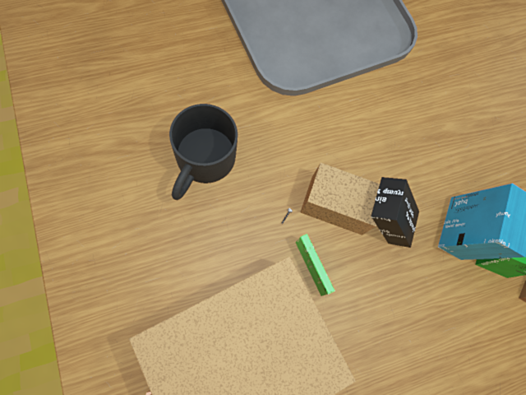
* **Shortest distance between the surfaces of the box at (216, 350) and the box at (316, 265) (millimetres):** 26 mm
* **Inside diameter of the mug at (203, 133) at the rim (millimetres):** 77 mm
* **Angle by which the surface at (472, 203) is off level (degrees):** 74°
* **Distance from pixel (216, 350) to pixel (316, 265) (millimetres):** 153 mm
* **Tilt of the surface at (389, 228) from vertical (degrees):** 0°
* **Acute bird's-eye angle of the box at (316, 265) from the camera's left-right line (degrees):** 65°
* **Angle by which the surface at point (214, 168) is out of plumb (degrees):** 0°
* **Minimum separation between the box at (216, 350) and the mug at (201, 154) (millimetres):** 126 mm
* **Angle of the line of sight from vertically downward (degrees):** 18°
